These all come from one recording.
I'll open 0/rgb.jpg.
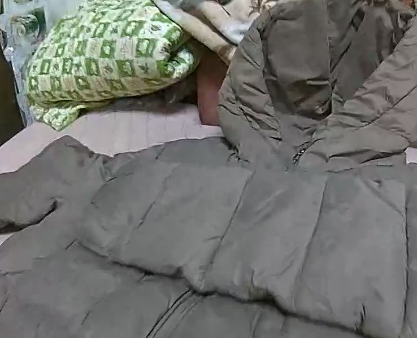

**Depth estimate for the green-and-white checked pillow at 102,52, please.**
64.2 cm

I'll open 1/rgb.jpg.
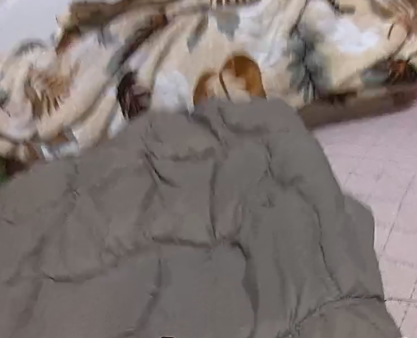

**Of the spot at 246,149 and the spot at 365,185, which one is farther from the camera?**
the spot at 365,185

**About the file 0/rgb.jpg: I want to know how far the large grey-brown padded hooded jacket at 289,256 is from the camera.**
22.3 cm

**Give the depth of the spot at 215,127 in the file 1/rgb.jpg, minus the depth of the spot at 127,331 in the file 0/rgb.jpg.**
9.5 cm

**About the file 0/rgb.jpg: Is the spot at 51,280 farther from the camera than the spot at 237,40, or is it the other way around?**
the spot at 237,40

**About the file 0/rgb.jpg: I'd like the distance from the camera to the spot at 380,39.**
40.7 cm

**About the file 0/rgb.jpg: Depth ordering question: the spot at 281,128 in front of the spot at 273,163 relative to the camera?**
no

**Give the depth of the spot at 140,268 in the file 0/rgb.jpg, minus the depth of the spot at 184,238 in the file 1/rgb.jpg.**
6.1 cm

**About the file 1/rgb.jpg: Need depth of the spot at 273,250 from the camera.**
16.3 cm

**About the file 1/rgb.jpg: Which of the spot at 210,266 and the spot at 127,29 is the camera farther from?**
the spot at 127,29

